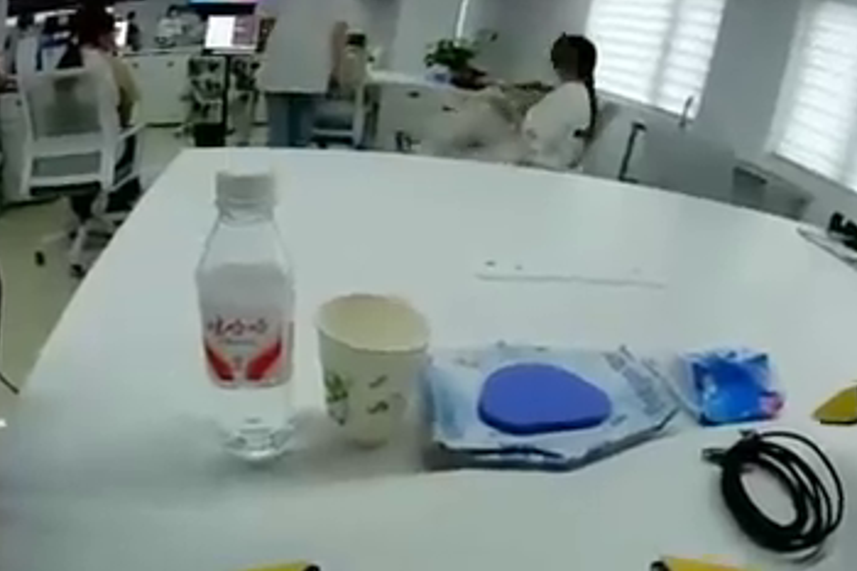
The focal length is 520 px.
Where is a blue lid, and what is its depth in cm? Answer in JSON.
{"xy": [537, 403], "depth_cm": 39.3}
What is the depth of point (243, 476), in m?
0.288
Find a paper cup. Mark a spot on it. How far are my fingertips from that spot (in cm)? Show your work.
Where the fingertips would meet: at (475, 538), depth ≈ 12.4 cm
Paper cup: at (373, 366), depth ≈ 29.4 cm
Ahead = object depth - fingertip depth = 29.4 - 12.4 = 17.0 cm
Right of the fingertips ≈ -6.2 cm
Down from the fingertips ≈ -3.5 cm
Distance = √(ahead² + right² + down²) = √(17.0² + (-6.2)² + (-3.5)²) = 18.4 cm
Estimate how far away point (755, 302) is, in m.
0.742
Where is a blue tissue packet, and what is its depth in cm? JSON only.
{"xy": [728, 383], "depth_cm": 47.7}
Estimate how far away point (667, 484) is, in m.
0.357
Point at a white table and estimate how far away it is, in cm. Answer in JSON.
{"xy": [493, 564], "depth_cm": 27.4}
